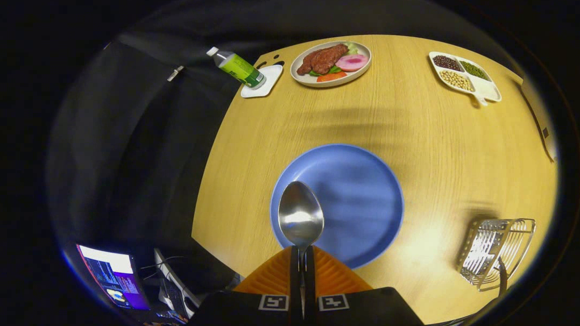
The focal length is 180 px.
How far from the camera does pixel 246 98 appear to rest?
20.53 inches

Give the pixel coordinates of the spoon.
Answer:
(301,216)

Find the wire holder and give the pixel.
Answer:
(496, 251)

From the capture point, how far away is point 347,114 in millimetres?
307

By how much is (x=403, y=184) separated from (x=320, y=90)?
288 millimetres

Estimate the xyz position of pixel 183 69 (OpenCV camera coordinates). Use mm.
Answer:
(-555, -570, 649)

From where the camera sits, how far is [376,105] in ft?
0.918

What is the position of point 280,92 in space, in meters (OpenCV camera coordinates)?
(-0.030, -0.217, 0.441)

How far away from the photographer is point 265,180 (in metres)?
0.361

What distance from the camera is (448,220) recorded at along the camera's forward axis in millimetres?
153

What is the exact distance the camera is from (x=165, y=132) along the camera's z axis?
2.323 ft

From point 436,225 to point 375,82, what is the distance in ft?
1.043

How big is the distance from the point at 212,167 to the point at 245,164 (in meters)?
0.150

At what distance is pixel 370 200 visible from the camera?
0.743ft

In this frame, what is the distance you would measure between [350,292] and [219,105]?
1.015 metres

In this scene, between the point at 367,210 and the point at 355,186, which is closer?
the point at 367,210

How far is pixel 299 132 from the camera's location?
0.355 meters

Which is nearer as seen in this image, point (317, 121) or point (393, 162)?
point (393, 162)

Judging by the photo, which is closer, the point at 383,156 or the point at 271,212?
the point at 383,156
